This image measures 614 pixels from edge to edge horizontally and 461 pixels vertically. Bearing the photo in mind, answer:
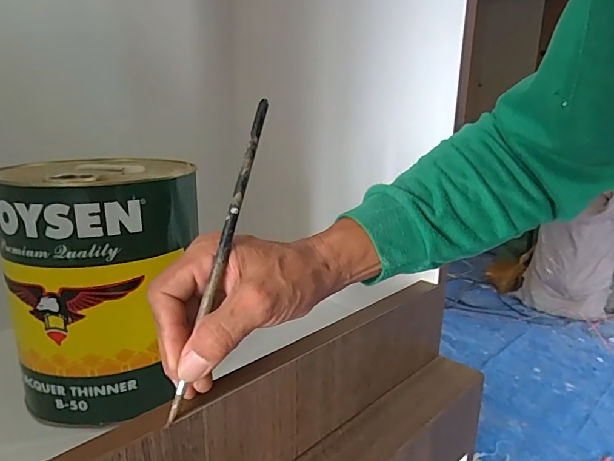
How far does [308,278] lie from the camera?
0.300 meters

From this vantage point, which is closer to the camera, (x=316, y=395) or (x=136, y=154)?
(x=316, y=395)

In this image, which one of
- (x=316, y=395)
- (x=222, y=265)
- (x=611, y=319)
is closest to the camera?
(x=222, y=265)

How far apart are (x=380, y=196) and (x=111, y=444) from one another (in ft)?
0.820

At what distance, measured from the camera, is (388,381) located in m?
0.454

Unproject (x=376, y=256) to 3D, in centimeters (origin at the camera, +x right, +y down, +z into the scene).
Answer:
(5.2, 2.0, 34.0)

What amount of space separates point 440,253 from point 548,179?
0.104 metres

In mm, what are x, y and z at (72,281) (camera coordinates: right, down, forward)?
(-175, 38, 335)

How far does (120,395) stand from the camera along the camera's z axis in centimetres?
36.7

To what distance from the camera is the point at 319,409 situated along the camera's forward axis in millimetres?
380

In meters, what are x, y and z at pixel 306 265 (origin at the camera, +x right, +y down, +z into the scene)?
(0.000, 0.024, 0.305)

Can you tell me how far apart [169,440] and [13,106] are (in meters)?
0.406

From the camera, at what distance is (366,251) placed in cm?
33.6

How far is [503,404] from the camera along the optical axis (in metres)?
1.714

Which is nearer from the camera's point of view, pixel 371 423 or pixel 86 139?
pixel 371 423

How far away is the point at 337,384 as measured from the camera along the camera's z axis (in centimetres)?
39.1

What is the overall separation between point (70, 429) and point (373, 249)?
28.6 cm

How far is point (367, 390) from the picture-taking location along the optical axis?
43.0cm

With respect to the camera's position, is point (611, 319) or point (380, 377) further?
point (611, 319)

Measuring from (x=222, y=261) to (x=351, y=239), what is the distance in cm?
10.0

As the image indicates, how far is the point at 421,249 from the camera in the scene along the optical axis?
35.7 centimetres

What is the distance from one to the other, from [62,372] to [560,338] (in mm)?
2389

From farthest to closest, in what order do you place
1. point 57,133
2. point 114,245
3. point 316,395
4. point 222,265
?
1. point 57,133
2. point 316,395
3. point 114,245
4. point 222,265
